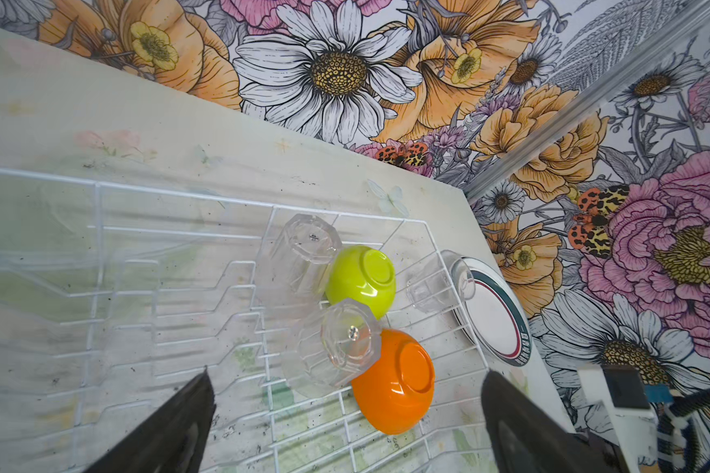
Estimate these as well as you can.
Query: Would a 50 cm advance along the gripper axis move the fingertips beyond the level of the lime-green bowl at pixel [363, 269]? True or false?
Result: True.
Query: Which sideways direction should the gripper take to stay clear of the orange bowl at pixel [395, 387]?
Result: Left.
Query: Which way, up or down in the image, would the orange bowl at pixel [395, 387] have to slide to end up at the lime-green bowl at pixel [363, 269]?
Result: Up.
Query: Quick one: left or right to line the gripper up with the lime-green bowl at pixel [363, 269]?
Result: Right.
